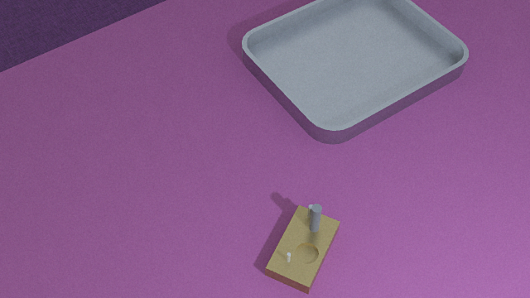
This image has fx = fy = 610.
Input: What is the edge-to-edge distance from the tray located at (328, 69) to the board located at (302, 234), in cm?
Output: 11.9
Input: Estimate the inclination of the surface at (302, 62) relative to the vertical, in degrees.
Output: 90
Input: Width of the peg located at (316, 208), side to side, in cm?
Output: 1.2
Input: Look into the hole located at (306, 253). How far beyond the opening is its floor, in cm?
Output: 0.6
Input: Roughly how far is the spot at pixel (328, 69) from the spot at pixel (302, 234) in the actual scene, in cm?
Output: 30.3
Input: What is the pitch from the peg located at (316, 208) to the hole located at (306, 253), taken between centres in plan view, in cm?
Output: 3.6
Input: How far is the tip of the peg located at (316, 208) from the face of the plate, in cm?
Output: 4.6
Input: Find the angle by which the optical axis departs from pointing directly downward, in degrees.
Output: 37
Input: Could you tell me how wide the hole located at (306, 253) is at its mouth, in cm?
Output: 2.8
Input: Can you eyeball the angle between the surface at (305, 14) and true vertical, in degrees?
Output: 1
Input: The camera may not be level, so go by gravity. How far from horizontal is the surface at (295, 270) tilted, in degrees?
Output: 0
